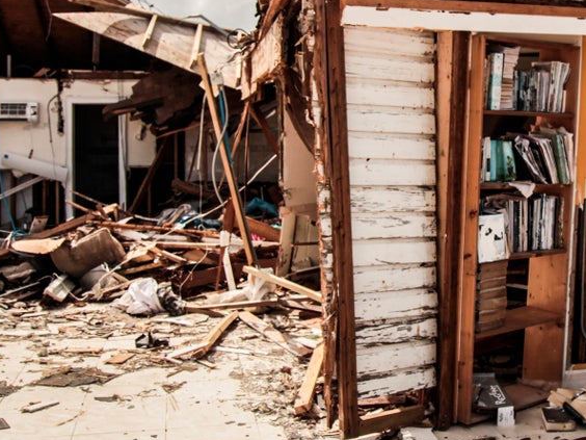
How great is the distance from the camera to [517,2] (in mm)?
5642

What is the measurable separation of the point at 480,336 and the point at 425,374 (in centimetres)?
50

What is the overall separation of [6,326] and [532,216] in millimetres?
5688

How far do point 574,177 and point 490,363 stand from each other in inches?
67.7

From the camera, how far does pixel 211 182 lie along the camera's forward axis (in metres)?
13.3

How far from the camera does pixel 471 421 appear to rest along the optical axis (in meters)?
5.77

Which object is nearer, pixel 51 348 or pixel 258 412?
pixel 258 412

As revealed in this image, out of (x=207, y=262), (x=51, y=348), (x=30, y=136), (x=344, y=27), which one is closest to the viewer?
(x=344, y=27)

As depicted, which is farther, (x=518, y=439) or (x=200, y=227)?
(x=200, y=227)

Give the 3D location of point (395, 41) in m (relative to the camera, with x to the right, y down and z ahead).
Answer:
(0.69, -1.22, 5.44)

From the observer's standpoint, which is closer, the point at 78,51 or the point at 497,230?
the point at 497,230

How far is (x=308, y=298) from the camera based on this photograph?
907 cm

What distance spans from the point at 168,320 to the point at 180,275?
3.99 ft

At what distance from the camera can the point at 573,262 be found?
6.27m

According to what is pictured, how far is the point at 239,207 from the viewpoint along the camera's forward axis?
986 centimetres

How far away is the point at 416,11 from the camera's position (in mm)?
5353

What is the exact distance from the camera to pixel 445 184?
18.2ft

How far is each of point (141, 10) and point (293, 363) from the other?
6.80 m

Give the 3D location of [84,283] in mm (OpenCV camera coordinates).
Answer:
(-2406, 718, 10369)

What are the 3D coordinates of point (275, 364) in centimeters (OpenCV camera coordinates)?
(-12, 123, 732)

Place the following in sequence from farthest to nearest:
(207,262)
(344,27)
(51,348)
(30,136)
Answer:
1. (30,136)
2. (207,262)
3. (51,348)
4. (344,27)

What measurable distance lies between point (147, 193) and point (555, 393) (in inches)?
358

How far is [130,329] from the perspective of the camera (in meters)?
8.82
